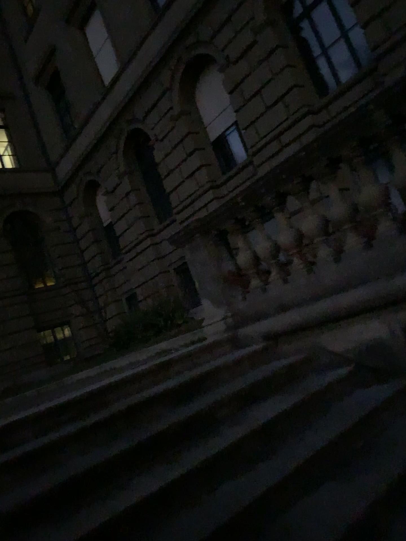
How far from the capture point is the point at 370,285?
9.48ft

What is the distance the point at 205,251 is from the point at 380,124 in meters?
1.93

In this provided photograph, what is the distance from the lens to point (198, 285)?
4250 millimetres

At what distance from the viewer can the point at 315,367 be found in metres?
3.09

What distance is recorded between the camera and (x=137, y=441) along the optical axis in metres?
2.33

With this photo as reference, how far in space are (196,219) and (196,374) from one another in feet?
5.04

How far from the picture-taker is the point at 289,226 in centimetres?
354

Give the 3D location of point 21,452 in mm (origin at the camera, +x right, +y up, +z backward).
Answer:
(-915, -950, -2271)

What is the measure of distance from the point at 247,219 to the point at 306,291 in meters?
0.83

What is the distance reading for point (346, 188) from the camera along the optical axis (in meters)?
3.12

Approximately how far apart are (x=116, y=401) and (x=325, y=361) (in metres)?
1.45

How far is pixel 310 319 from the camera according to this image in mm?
3174

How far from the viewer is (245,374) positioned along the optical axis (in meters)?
3.08

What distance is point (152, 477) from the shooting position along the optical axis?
2.00 m

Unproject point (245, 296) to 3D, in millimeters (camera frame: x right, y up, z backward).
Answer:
(383, -275, -3953)

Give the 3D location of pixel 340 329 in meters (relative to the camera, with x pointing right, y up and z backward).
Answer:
(0.96, -0.45, -3.11)
